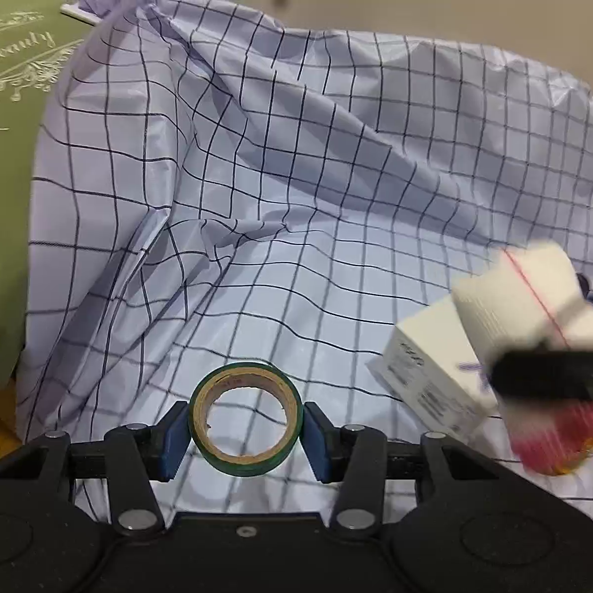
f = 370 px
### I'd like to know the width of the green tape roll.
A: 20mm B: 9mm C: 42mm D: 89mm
C

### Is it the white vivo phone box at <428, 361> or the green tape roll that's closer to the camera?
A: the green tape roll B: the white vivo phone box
A

